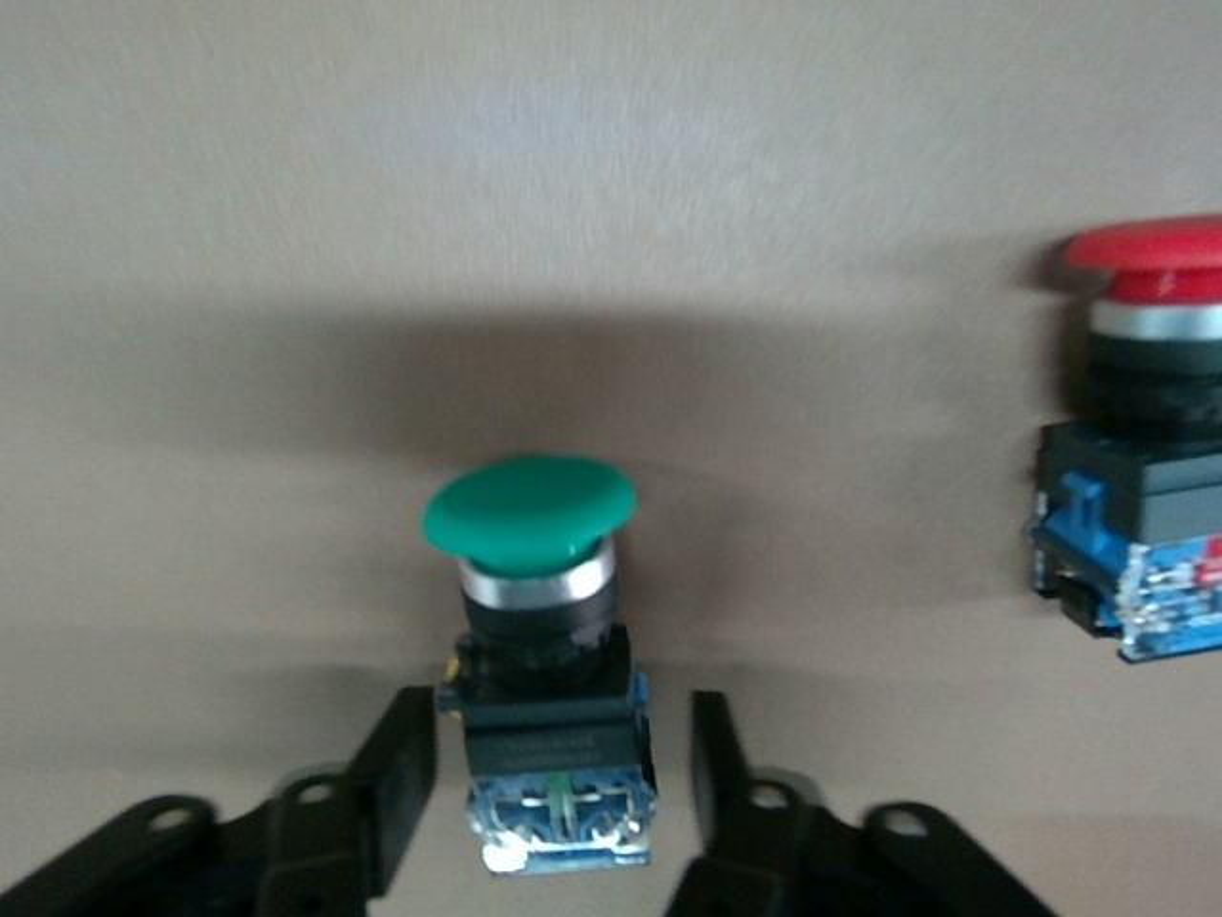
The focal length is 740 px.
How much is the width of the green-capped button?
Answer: 3.7 cm
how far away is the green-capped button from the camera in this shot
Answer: 13.0 cm
